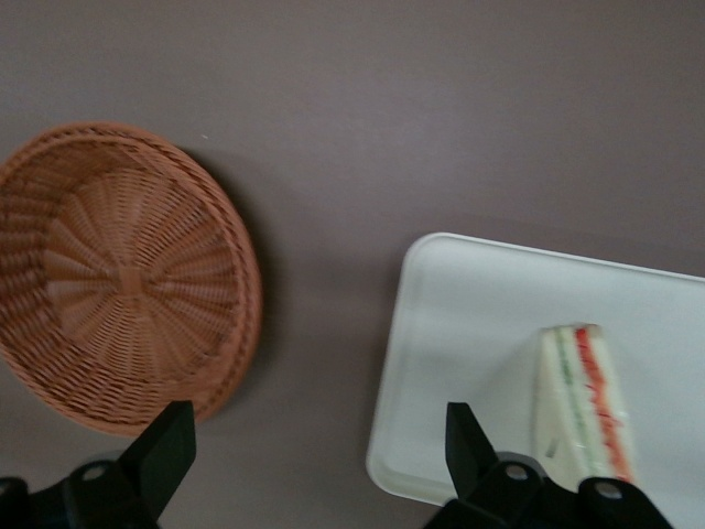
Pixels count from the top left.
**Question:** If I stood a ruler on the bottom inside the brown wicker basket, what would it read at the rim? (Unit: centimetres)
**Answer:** about 4.6 cm

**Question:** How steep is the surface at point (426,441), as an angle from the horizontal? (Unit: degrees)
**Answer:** about 1°

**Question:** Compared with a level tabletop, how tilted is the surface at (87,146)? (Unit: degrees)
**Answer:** about 67°

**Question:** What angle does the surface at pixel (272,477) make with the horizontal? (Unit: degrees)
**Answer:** about 0°

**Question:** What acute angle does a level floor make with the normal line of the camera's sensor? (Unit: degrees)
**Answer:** about 77°

